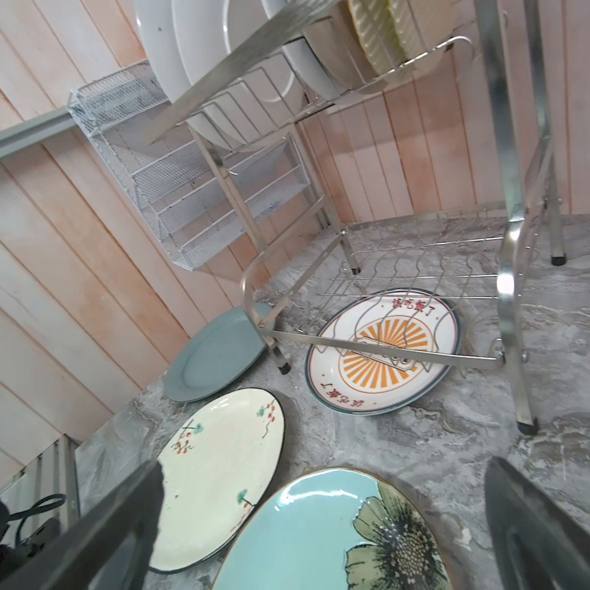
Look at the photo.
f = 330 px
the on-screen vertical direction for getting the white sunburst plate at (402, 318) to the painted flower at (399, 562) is down
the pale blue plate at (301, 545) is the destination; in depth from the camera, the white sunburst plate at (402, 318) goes closer
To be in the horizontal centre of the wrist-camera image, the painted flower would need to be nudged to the left.
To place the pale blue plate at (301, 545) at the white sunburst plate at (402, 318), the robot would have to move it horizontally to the right in the image.
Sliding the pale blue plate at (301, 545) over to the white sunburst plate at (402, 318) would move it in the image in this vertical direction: up.
